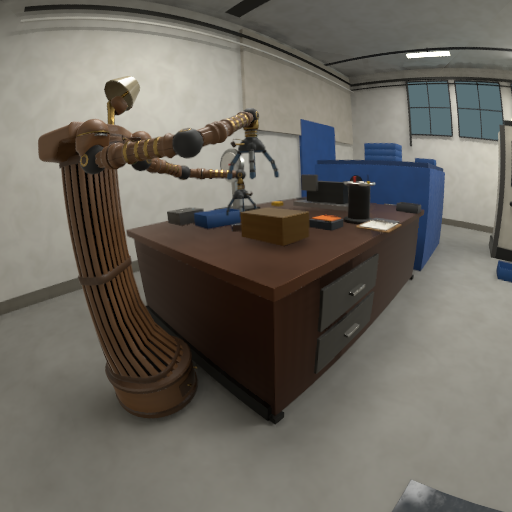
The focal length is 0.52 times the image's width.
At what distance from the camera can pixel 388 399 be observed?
1386mm

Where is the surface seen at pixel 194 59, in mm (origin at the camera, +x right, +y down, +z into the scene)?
(-1063, -3398, 3619)

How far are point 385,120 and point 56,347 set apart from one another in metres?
9.027

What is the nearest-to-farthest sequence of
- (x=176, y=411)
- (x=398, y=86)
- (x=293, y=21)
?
(x=176, y=411)
(x=293, y=21)
(x=398, y=86)

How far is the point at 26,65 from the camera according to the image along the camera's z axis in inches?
74.51

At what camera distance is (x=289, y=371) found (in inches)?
51.74

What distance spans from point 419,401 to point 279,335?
3.672 feet

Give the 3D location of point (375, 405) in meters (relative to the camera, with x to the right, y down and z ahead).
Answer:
(0.750, 0.938, 1.362)

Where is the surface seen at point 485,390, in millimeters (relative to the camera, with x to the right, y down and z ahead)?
(1620, 949, 1195)

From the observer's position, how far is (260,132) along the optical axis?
5007 millimetres

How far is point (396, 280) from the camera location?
97.49 inches

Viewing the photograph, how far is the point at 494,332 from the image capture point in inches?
68.47

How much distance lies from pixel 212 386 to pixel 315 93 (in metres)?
6.802

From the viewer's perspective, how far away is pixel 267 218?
4.881 feet

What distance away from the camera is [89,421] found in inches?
48.76

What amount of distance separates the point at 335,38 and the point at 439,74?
3363 millimetres

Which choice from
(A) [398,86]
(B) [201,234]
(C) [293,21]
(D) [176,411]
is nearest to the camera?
(D) [176,411]

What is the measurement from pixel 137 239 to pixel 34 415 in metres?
1.671

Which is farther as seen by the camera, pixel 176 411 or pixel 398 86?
pixel 398 86

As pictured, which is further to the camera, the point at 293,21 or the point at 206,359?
the point at 293,21

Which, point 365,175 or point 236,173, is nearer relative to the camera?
point 236,173

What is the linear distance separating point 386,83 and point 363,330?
25.651 feet

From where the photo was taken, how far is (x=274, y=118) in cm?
504.0
